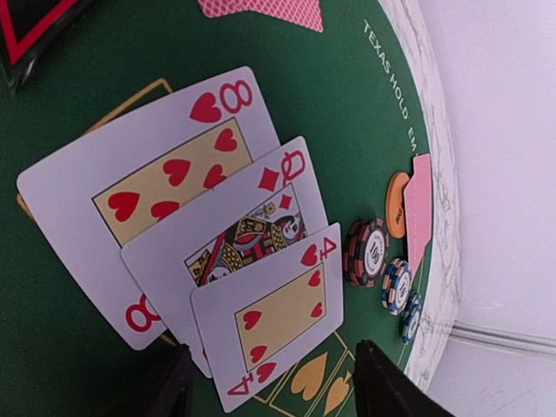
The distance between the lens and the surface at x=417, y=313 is 25.0 cm.
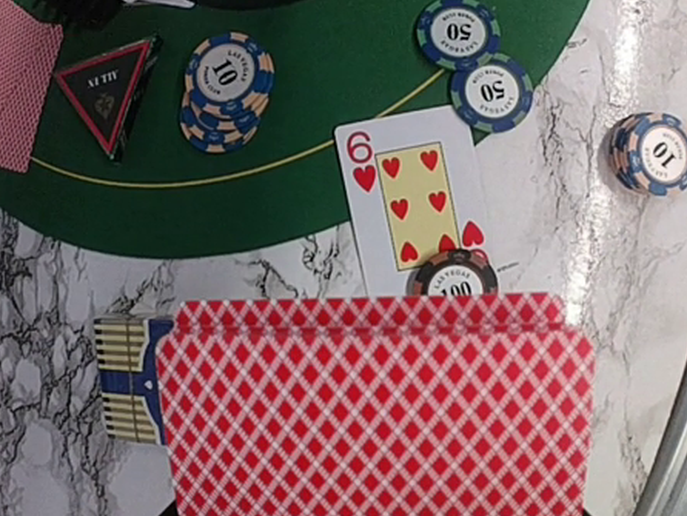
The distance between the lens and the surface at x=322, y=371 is 6.7 cm.
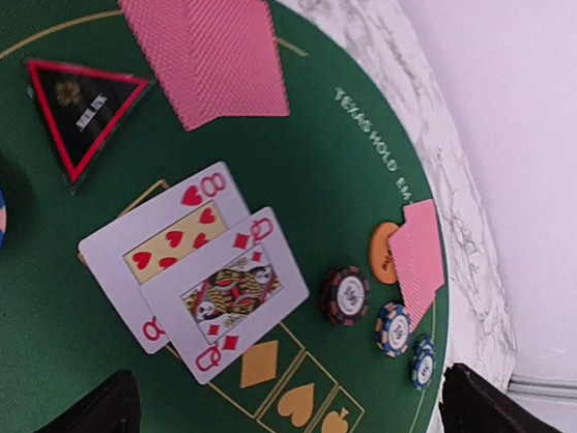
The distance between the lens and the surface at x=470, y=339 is 38.9 cm.
